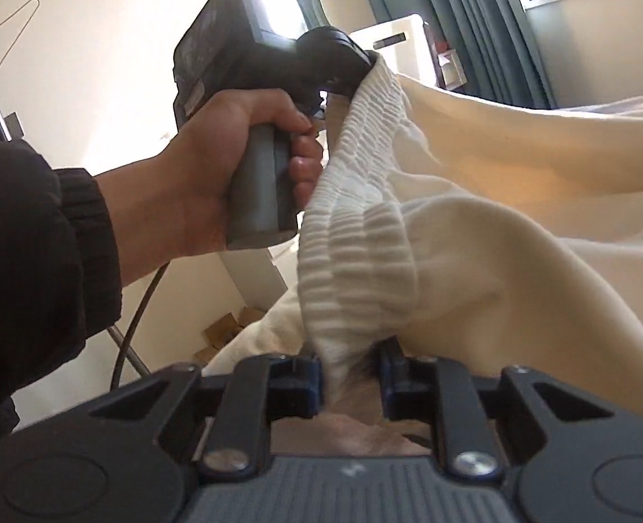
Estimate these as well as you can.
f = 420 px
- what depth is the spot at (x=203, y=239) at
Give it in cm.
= 24.4
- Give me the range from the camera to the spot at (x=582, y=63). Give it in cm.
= 132.0
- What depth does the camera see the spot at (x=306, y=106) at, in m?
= 0.274
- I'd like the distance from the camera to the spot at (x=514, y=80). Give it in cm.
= 151.8
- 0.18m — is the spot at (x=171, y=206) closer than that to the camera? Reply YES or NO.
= NO
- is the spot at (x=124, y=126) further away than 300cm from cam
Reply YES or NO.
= NO
